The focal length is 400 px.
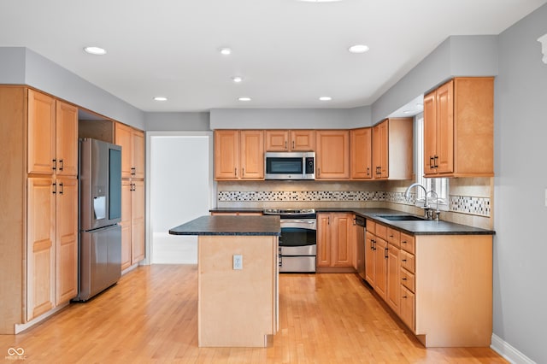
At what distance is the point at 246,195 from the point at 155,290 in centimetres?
216

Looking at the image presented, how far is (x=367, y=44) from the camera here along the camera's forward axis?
3.18 m

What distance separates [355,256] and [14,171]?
4094 millimetres

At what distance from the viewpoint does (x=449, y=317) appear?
3035mm

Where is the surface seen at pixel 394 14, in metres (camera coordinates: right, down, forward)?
(0.80, -1.11, 2.63)

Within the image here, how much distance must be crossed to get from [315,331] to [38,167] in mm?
2784

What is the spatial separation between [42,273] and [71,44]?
1996mm

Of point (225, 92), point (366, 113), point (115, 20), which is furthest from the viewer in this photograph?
point (366, 113)

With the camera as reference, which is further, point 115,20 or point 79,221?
point 79,221

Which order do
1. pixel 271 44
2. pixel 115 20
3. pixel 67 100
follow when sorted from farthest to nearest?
pixel 67 100 > pixel 271 44 > pixel 115 20

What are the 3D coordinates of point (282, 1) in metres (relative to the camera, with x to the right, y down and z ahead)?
(0.05, -1.11, 2.43)

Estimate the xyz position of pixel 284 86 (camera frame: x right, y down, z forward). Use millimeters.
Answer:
(123, -1096, 4574)

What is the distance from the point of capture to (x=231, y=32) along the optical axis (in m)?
2.93

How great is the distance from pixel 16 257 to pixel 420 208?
4001 mm

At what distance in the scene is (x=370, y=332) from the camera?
3.36 m

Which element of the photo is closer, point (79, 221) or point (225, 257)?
point (225, 257)

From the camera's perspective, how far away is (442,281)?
3.05 meters

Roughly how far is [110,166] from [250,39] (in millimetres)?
2487

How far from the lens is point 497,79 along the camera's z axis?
9.99 feet

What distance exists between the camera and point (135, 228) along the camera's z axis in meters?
5.79

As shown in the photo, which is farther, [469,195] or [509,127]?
[469,195]

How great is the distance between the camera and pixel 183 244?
8.31m

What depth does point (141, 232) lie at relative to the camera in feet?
19.8
